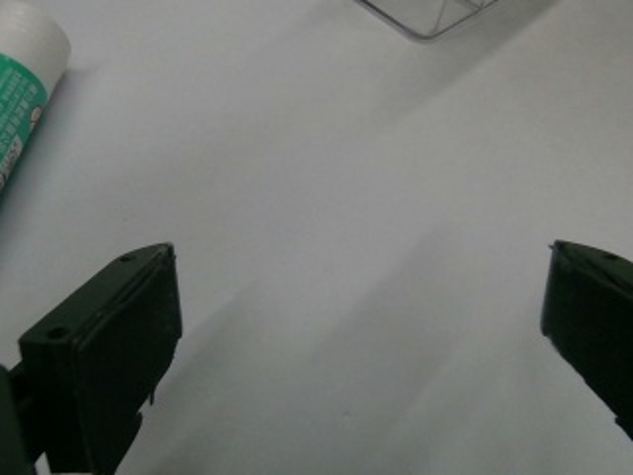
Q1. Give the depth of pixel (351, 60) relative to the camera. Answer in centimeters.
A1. 18.3 cm

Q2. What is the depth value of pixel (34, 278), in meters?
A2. 0.122 m

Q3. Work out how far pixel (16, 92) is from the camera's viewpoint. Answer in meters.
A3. 0.132 m

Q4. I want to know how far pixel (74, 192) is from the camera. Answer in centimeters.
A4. 13.8 cm

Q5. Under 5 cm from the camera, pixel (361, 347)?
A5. No

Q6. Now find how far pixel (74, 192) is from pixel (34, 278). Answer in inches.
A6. 1.2 in

